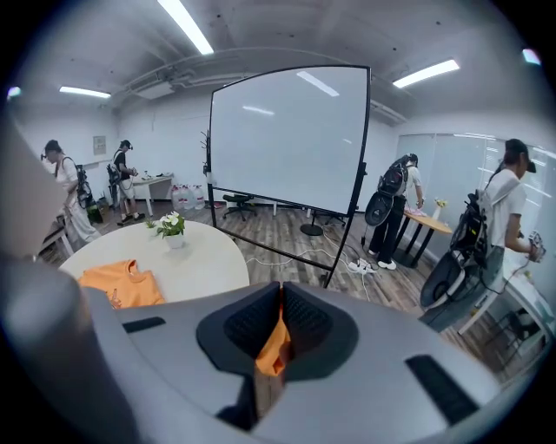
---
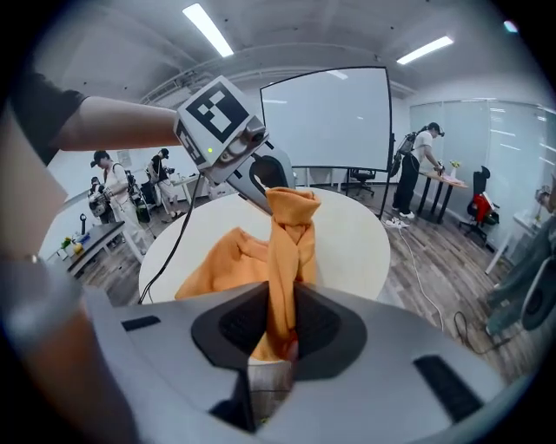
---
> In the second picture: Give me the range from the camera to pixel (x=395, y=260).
Depth: 1.068 m.
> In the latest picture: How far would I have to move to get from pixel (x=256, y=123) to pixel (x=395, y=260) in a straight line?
Just about 1.605 m.
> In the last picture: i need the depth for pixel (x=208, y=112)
I'd say 0.104 m.
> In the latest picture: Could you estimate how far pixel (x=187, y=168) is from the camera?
About 3.071 m.
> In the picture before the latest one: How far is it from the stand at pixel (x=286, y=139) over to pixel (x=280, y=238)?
roughly 1.474 m
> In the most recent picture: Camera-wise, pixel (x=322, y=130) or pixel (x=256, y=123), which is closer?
That's pixel (x=256, y=123).
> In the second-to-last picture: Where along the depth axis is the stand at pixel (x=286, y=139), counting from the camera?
I'd estimate 0.717 m.
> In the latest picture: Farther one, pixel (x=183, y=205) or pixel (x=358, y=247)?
That would be pixel (x=183, y=205).
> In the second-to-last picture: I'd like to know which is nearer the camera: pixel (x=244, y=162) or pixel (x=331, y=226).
Pixel (x=244, y=162) is closer.
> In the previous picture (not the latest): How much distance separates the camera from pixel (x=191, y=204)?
About 2.672 m.
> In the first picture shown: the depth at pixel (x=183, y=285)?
0.314 m, roughly.
